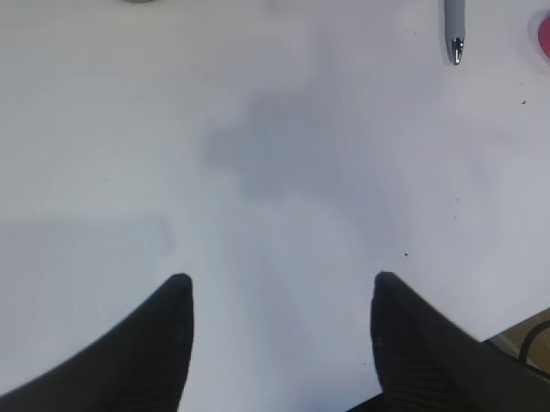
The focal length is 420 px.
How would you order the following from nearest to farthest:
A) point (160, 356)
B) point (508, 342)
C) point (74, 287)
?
1. point (160, 356)
2. point (74, 287)
3. point (508, 342)

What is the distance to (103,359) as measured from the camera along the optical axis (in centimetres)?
7.7

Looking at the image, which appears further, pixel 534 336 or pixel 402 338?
pixel 534 336

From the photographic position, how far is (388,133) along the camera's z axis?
27.4cm

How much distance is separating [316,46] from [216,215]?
126 millimetres

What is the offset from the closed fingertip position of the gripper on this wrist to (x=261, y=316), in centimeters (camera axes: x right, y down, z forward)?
(-1.0, 4.3, 13.3)

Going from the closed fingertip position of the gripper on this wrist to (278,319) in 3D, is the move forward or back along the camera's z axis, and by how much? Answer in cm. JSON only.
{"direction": "forward", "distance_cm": 13.4}

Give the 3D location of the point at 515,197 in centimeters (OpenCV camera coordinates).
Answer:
(15.8, 0.4, 28.0)

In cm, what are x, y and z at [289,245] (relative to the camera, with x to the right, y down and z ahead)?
(0.9, 3.3, 25.9)

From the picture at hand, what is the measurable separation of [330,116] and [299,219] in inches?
2.72

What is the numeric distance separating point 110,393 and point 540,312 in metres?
0.291

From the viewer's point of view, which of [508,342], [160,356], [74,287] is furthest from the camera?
[508,342]

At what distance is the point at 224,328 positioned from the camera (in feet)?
0.819

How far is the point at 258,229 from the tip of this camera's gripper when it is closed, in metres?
0.138

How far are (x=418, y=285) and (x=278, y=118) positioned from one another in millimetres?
137

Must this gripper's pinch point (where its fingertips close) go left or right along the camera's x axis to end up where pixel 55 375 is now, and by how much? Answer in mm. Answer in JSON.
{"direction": "left", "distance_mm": 39}

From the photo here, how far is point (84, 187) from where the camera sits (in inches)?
9.76

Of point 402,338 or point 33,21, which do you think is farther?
point 33,21

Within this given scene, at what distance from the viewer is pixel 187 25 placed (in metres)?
0.265

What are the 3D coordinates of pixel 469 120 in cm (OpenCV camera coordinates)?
(12.9, -4.7, 28.2)

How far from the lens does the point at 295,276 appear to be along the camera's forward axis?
0.846 feet

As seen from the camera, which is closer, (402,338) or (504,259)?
(402,338)

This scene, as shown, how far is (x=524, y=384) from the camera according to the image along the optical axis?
2.67 inches

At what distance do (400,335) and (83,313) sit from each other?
202 millimetres

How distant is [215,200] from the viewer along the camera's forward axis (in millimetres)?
256

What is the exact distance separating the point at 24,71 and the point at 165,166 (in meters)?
0.098

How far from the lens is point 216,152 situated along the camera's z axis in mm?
259
